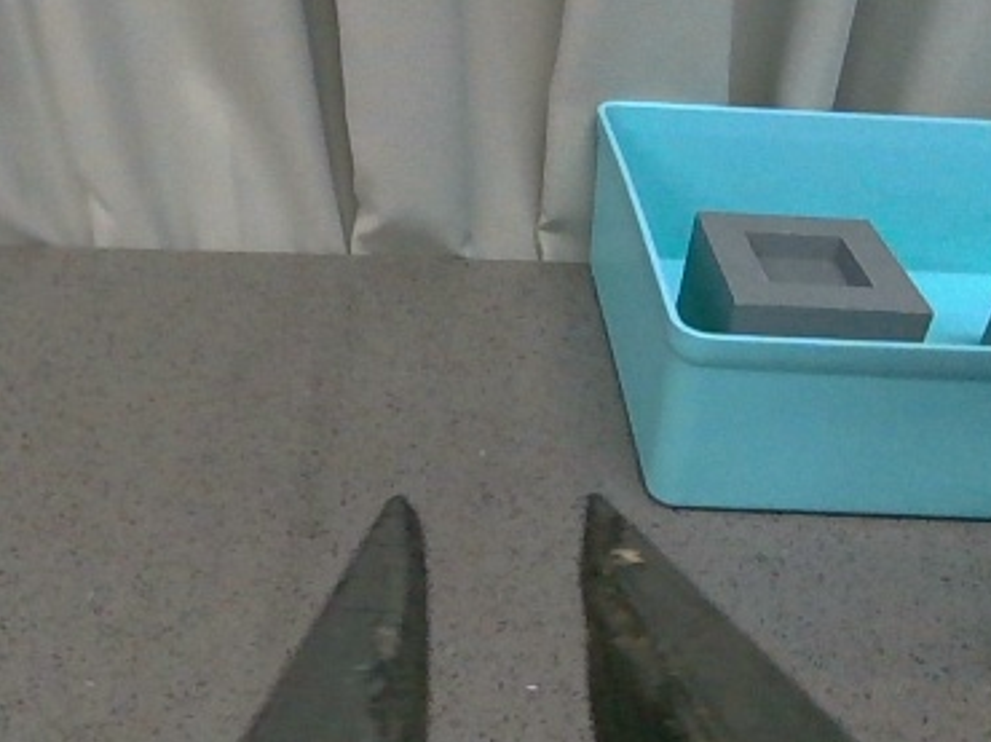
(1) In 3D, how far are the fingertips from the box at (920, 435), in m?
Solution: 0.41 metres
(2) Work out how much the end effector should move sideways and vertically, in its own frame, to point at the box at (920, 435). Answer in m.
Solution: 0.22 metres right; 0.20 metres down
